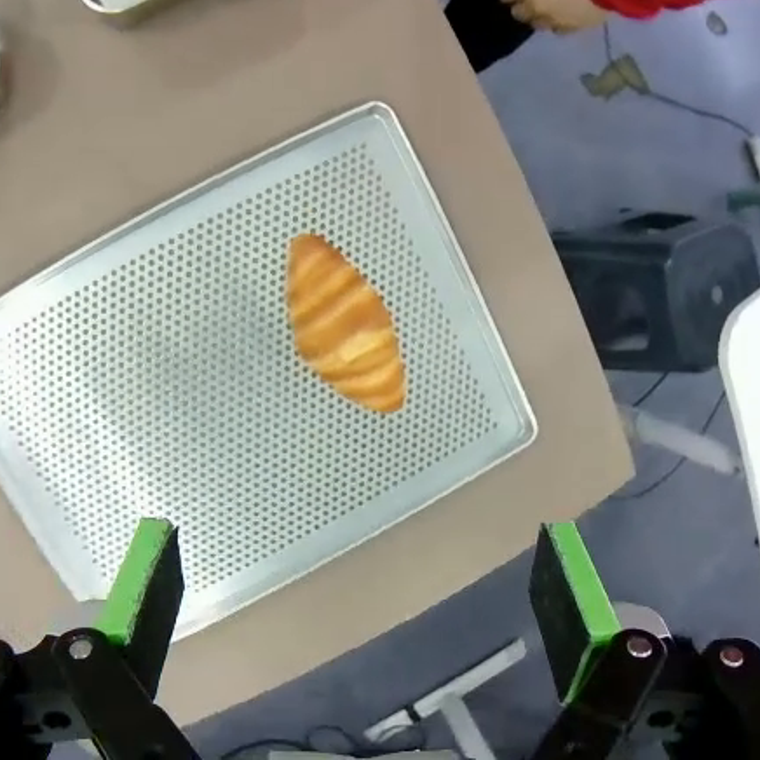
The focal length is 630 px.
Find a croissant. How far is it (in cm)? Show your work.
Location: (344, 319)
Edge pixels: (319, 235), (364, 408)
Apparent size = √((364 - 319)² + (408 - 235)²) = 179 px
Real size ≈ 13.2 cm
Distance = focal length · real size / apparent size = 630 · 13.2 / 179 = 46.5 cm
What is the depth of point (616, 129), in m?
1.484
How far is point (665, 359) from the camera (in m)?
1.157
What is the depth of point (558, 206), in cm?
147.8
